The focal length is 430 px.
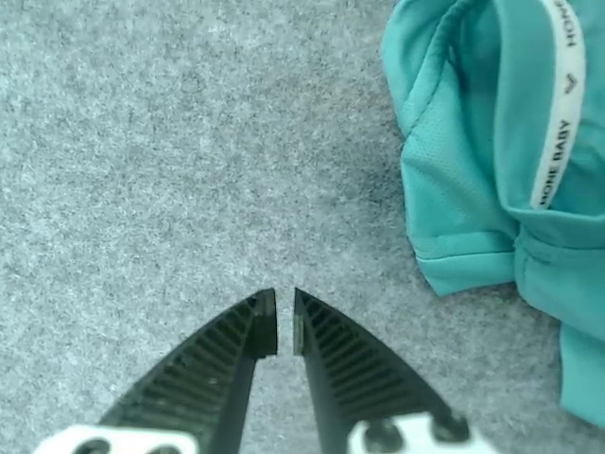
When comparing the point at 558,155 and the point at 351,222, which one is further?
the point at 351,222

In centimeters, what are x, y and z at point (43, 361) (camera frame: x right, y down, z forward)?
(-12.7, 6.6, 21.1)

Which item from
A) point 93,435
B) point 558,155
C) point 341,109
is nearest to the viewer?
point 93,435

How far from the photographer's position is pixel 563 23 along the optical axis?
113mm

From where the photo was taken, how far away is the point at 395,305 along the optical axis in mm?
178

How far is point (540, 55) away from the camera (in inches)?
4.55

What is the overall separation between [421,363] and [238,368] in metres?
0.11

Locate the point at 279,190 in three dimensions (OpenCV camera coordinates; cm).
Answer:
(-0.9, -1.6, 17.9)

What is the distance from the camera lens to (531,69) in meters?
0.12

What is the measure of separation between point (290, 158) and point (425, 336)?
3.66 inches

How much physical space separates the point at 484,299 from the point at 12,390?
0.23 meters

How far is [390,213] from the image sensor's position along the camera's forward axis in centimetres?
17.3

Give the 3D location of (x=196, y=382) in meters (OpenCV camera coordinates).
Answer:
(-0.022, 0.033, 0.091)

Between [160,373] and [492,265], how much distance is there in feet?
0.39

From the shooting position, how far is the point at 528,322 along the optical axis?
171 mm

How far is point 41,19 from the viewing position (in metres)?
0.18

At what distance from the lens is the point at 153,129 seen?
184mm

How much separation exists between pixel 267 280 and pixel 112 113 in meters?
0.10

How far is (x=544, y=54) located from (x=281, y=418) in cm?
17.2

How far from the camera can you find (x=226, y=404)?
3.39 inches

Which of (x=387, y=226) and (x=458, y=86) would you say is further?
(x=387, y=226)

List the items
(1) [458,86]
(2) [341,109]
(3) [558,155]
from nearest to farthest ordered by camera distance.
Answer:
1. (3) [558,155]
2. (1) [458,86]
3. (2) [341,109]
